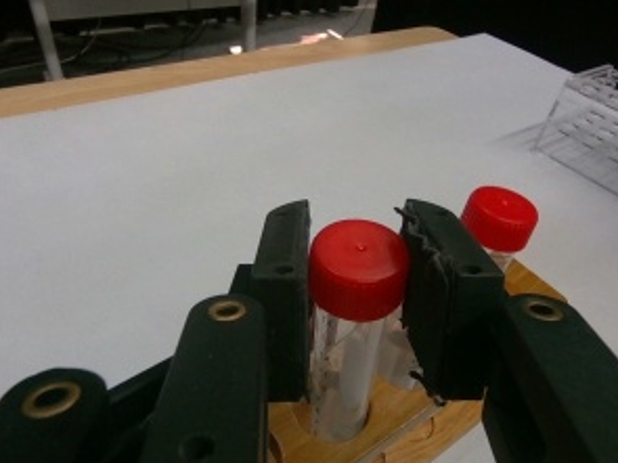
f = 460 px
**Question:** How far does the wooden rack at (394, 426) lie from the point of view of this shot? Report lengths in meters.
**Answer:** About 0.132 meters.

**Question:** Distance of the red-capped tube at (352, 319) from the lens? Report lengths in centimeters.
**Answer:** The depth is 9.0 centimeters.

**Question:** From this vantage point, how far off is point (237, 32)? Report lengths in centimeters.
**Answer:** Point (237, 32) sits about 220.9 centimeters away.

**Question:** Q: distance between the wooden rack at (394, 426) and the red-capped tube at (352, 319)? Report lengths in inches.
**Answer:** Roughly 2.3 inches in a straight line.

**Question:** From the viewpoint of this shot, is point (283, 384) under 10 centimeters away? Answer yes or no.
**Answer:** yes

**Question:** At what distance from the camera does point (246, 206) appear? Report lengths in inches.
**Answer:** That's 12.8 inches.

